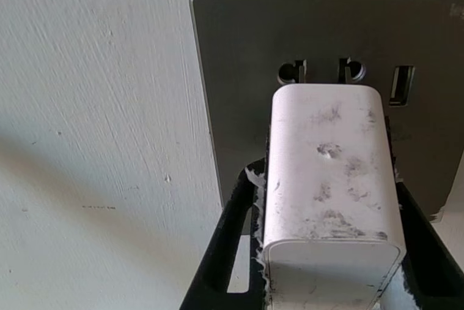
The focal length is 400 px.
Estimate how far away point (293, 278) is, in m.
0.094
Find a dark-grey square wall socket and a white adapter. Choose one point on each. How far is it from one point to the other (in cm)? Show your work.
Dark-grey square wall socket: at (401, 40), depth ≈ 11.2 cm
White adapter: at (333, 226), depth ≈ 8.4 cm
Gap across the image ≈ 5.5 cm
Depth gap = 11.2 - 8.4 = 2.8 cm
Total distance = sqrt(gap across the image^2 + depth gap^2) = sqrt(5.5^2 + 2.8^2) = 6.2 cm
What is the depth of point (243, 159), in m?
0.136
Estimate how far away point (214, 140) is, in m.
0.130
